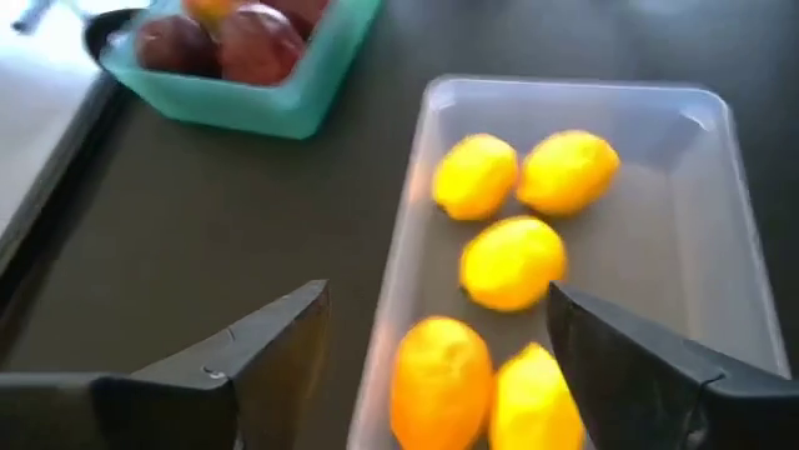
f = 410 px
What's the lateral misalignment of the teal tray at (x=281, y=110) relative to the jaws? Reply in plain English. The left/right displacement of the teal tray at (x=281, y=110) relative to the tool tip is 0.108 m left.
What's the lateral misalignment of the dark red apple at (x=262, y=45) relative to the jaws? Reply in plain English. The left/right displacement of the dark red apple at (x=262, y=45) relative to the tool tip is 0.128 m left.
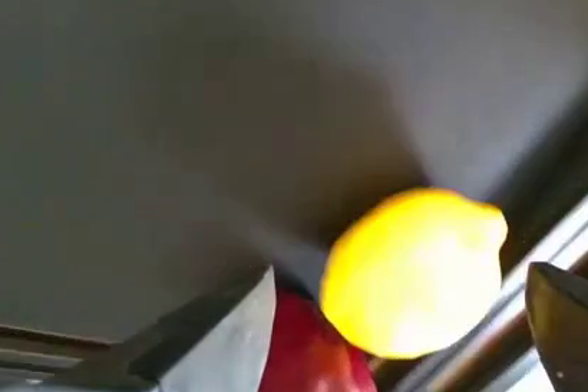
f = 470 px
What's the lateral misalignment of the lemon at (x=410, y=283) relative to the jaws? Reply in plain English. The left/right displacement of the lemon at (x=410, y=283) relative to the tool tip is 0.005 m right.
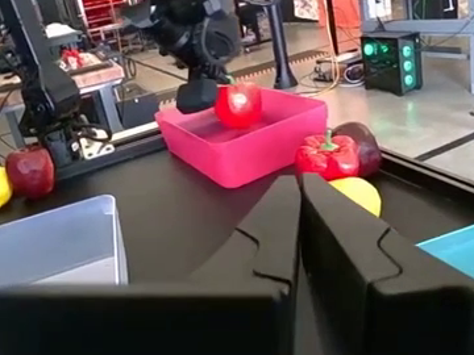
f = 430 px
What's the lateral misalignment of the red bell pepper at (x=327, y=153) relative to the jaws? Reply in plain English. The left/right displacement of the red bell pepper at (x=327, y=153) relative to the tool tip is 0.069 m right.
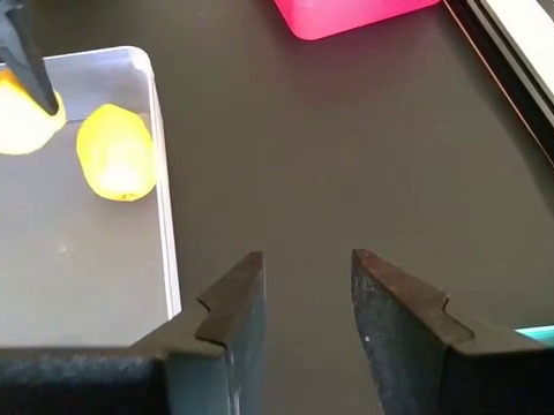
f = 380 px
What's the lateral misalignment of the yellow lemon at (x=10, y=127) relative to the jaws? Reply in plain English. The left/right displacement of the yellow lemon at (x=10, y=127) relative to the tool tip is 0.170 m left.
